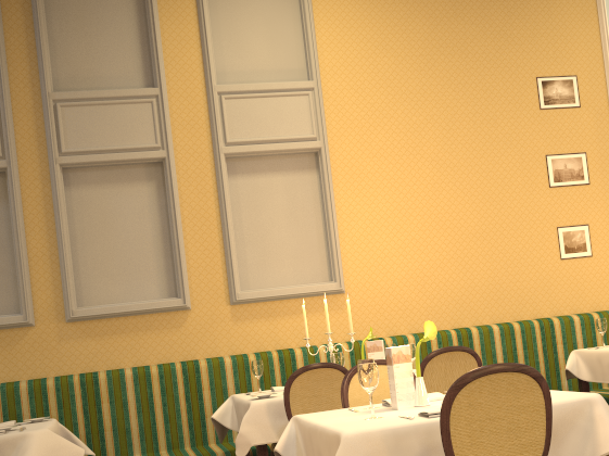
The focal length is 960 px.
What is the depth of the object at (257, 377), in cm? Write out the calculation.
Endpoints: (256, 359), (258, 394)
Physical span ≈ 24.5 cm
Apparent span = sqrt((258 - 256)^2 + (394 - 359)^2) = 35 px
Depth = focal length * physical span / apparent span = 960 * 24.5 / 35 = 672.0 cm
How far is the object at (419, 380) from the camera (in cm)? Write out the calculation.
Endpoints: (429, 320), (418, 406)
Physical span ≈ 38.2 cm
Apparent span = sqrt((429 - 418)^2 + (406 - 320)^2) = 87 px
Depth = focal length * physical span / apparent span = 960 * 38.2 / 87 = 421.5 cm
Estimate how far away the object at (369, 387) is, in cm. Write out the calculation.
Endpoints: (366, 359), (372, 415)
Physical span ≈ 26.2 cm
Apparent span = sqrt((372 - 366)^2 + (415 - 359)^2) = 56 px
Depth = focal length * physical span / apparent span = 960 * 26.2 / 56 = 449.1 cm
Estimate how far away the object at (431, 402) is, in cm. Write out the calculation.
Endpoints: (383, 401), (442, 401)
Physical span ≈ 27.6 cm
Apparent span = 442 - 383 = 59 px
Depth = focal length * physical span / apparent span = 960 * 27.6 / 59 = 449.1 cm
